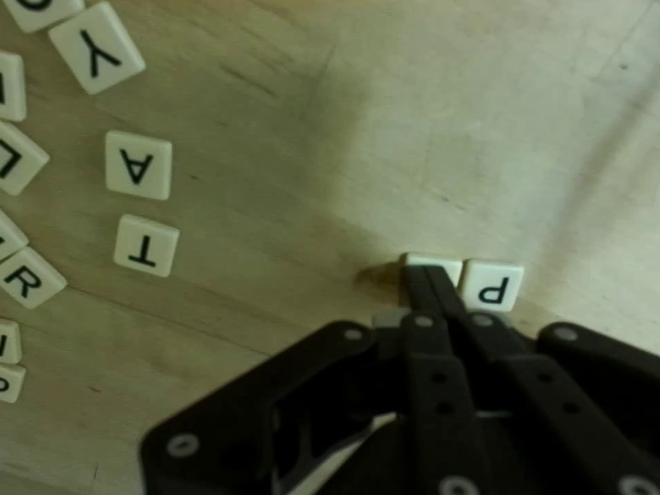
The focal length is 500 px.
The surface at (647, 82) vs the cream tile at (453, 266): is the first one nearer the camera? Reply YES or NO. Answer: YES
The surface at (421, 438) vs the surface at (188, 50): is the first one nearer the camera? Reply YES or NO. Answer: YES
The surface at (214, 53) vs the surface at (47, 341): is the first one nearer the camera? Reply YES or NO. Answer: YES
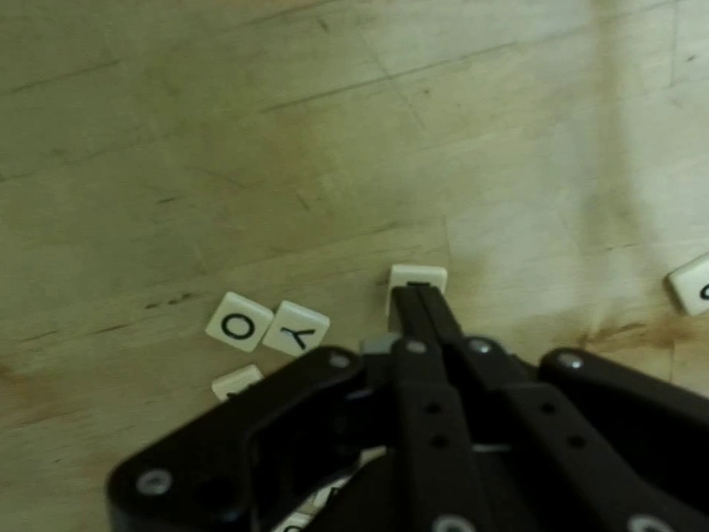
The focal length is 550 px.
The half-covered tile at (418, 274) vs the surface at (149, 459): is the first one nearer the camera? Reply YES or NO. Answer: NO
The surface at (141, 70) vs the surface at (677, 263): is the first one nearer the camera? Reply YES or NO. Answer: YES
